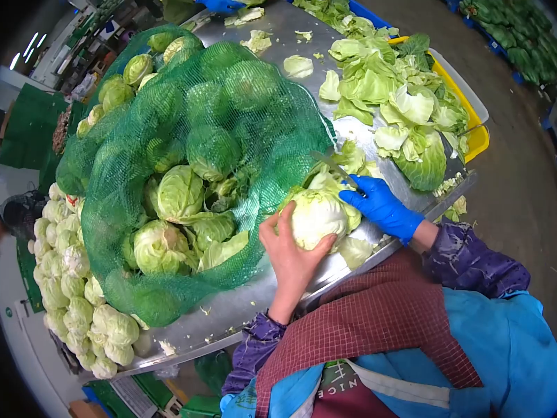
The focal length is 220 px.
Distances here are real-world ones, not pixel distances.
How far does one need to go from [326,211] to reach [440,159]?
293mm

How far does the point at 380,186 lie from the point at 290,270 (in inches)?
7.41

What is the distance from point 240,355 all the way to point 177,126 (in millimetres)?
444

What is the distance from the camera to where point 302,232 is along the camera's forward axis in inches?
13.24

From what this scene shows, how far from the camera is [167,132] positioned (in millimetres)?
383

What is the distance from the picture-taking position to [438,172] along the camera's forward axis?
0.358 m

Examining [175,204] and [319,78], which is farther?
[319,78]

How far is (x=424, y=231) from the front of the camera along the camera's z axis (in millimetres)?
257

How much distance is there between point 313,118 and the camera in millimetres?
384

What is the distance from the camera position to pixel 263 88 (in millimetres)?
397

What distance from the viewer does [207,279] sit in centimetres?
39.8

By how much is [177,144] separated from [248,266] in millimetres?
296

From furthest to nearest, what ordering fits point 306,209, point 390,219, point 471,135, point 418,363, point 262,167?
point 471,135 → point 262,167 → point 306,209 → point 390,219 → point 418,363

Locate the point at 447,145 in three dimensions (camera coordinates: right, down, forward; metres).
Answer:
(0.399, -0.155, 0.380)

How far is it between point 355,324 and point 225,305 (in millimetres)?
364

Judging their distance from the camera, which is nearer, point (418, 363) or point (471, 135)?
point (418, 363)

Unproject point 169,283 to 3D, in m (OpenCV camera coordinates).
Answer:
(-0.211, 0.141, 0.358)

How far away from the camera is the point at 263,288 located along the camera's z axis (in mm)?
454

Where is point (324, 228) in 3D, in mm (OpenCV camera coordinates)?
(72, 30, 327)

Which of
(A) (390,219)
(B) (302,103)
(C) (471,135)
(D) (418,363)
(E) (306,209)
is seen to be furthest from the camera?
(C) (471,135)

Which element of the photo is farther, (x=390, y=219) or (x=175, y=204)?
(x=175, y=204)

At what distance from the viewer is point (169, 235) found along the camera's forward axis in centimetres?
41.6

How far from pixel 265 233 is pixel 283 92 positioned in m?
0.287
